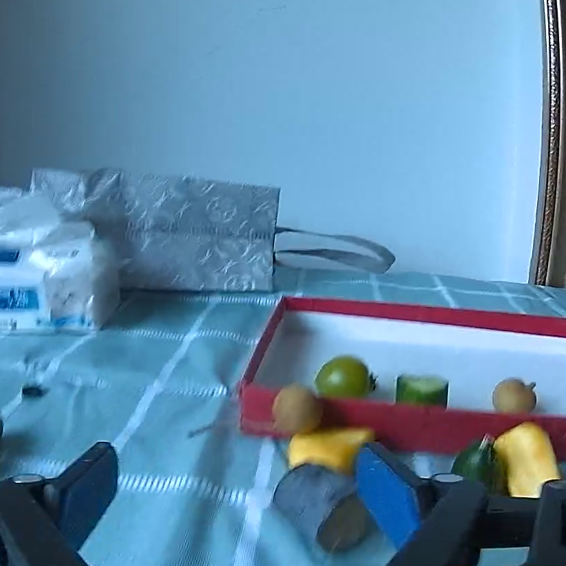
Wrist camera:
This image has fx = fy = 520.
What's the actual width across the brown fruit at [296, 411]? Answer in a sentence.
My estimate is 1.0 inches.
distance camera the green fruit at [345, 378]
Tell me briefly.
Maybe 12.6 inches.
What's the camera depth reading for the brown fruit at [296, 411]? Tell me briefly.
10.3 inches.
